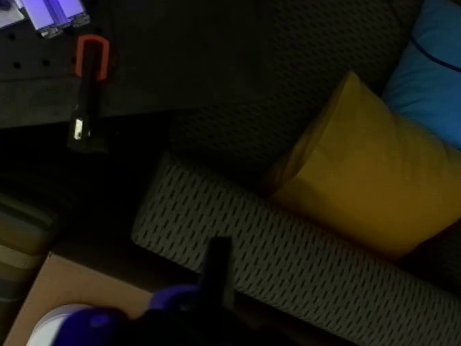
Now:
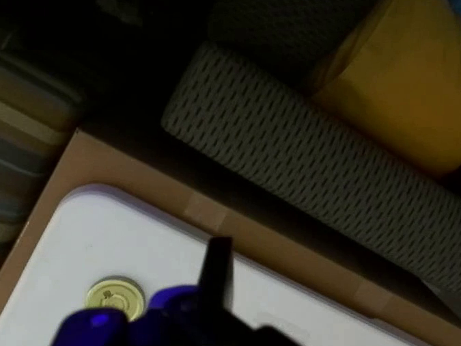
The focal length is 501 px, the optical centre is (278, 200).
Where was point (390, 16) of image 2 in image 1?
[335, 122]
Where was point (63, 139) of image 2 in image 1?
[36, 263]
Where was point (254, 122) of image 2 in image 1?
[220, 228]
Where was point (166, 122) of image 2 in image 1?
[136, 235]
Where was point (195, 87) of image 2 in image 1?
[162, 201]
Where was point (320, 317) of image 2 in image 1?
out of view
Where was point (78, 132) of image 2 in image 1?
[51, 255]
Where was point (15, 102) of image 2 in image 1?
out of view
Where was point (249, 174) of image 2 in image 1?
hidden
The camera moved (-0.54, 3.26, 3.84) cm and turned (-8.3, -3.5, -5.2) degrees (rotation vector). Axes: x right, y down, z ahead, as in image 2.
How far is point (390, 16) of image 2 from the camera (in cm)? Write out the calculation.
In image 1: (335, 122)
Lens distortion: small
Corrected for the turn = (335, 122) rotated by (8.3, 3.5, 5.2) degrees = (379, 52)
Shift in y = 52 - 16 = 36 px
Pixels from centre = 52 - 200 = -148 px
Depth = (focal length * move down - pixels from centre * move ahead) / shift = (501 * 3.26 - (-148) * 3.84) / 36 = (1633.26 - (-568.32)) / 36 = 2201.58 / 36 = 61.2 cm
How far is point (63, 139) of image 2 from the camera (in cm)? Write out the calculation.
In image 1: (36, 263)
Lens distortion: small
Corrected for the turn = (36, 263) rotated by (8.3, 3.5, 5.2) degrees = (72, 169)
Shift in y = 169 - 139 = 30 px
Pixels from centre = 169 - 200 = -31 px
Depth = (focal length * move down - pixels from centre * move ahead) / shift = (501 * 3.26 - (-31) * 3.84) / 30 = (1633.26 - (-119.04)) / 30 = 1752.3 / 30 = 58.4 cm
